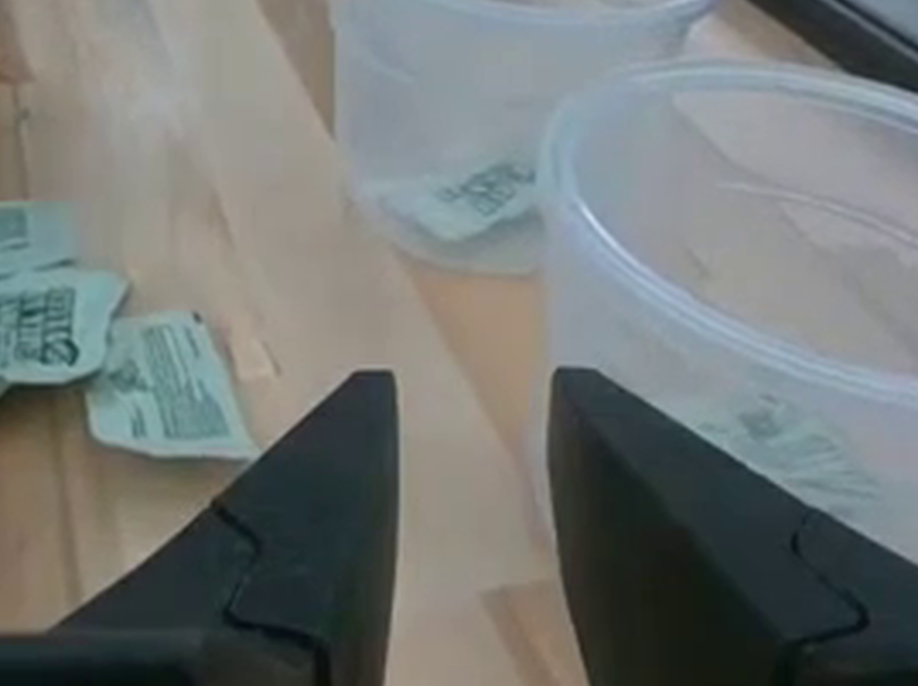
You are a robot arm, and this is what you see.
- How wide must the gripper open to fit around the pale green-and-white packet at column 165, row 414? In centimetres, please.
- 3.3 centimetres
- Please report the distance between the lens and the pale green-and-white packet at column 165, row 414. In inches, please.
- 10.1 inches
